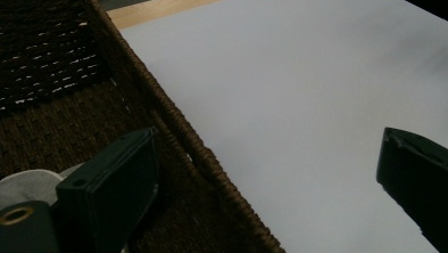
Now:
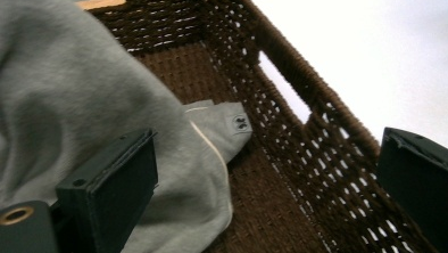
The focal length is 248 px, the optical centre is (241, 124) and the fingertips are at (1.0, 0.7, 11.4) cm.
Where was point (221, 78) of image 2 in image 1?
[133, 120]
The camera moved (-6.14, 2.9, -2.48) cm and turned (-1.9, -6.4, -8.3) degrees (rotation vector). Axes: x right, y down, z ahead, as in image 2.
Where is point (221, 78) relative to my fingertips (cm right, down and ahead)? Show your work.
In image 1: (133, 120)
Lens distortion: small
Without the rotation = (133, 120) rotated by (1.9, 6.4, 8.3) degrees = (166, 99)
Disparity in x = 166 − 221 = -55 px
Pixels from centre = 166 − 241 = -75 px
Depth = (focal length × move right − pixels from centre × move ahead) ÷ disparity = (248 × (-6.14) − (-75) × (-2.48)) ÷ (-55) = (-1522.72 − 186) ÷ (-55) = -1708.72 ÷ (-55) = 31.1 cm
Right of the camera = (x − centre x) × depth ÷ focal length = (221 − 241) × 31.1 ÷ 248 = -2.5 cm
Down from the camera = (y − centre y) × depth ÷ focal length = (78 − 124) × 31.1 ÷ 248 = -5.8 cm
From the fingertips = (right, down, depth) − fingertips = (-2.5, -5.8, 31.1) − (1.0, 0.7, 11.4) = (-3.5, -6.5, 19.7) cm
Between the fingers? no
